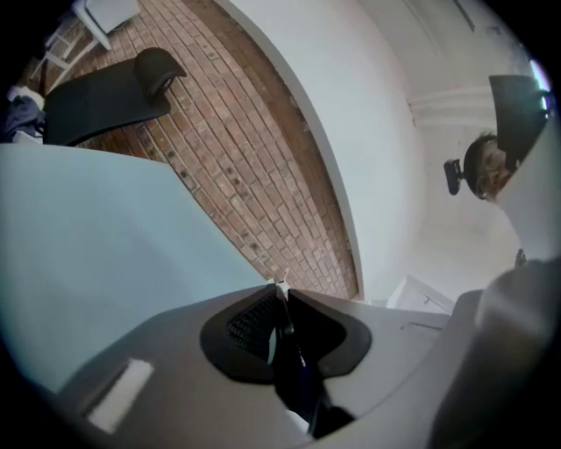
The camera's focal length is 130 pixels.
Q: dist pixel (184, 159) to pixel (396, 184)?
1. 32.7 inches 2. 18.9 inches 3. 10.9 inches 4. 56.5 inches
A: 4
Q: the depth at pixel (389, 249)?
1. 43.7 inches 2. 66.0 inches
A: 1
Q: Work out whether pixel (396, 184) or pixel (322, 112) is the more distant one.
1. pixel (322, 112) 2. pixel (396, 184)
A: 2
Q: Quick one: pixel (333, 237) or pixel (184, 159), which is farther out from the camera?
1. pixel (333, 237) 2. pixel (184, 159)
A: 1
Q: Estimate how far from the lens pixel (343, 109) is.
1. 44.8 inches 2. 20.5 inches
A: 2
